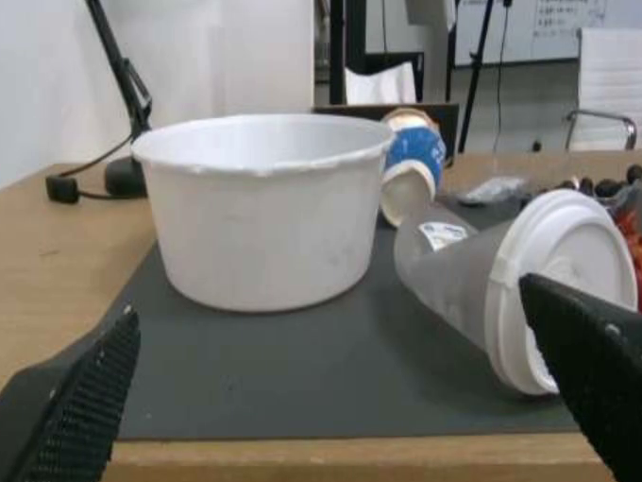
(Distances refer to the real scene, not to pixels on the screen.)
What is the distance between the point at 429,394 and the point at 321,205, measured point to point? 11.9 cm
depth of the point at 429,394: 25.4 cm
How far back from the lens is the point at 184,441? 22.3 cm
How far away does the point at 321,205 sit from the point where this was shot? 31.7 cm
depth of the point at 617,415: 8.8 cm
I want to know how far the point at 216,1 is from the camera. 76.2 cm
